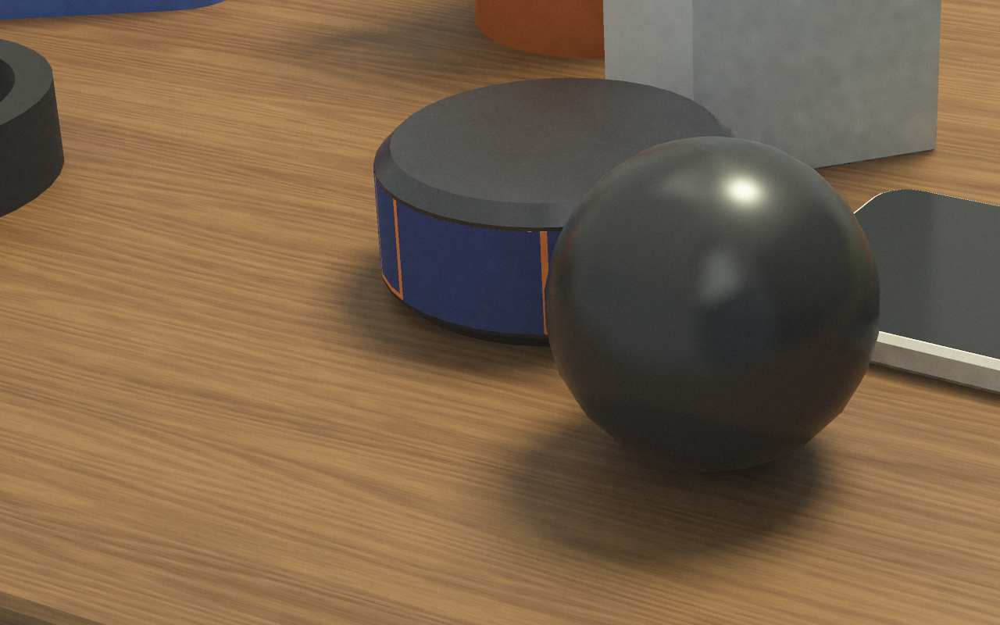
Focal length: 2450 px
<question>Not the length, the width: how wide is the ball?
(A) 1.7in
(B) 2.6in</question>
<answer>B</answer>
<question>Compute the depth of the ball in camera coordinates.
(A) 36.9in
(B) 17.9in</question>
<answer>B</answer>
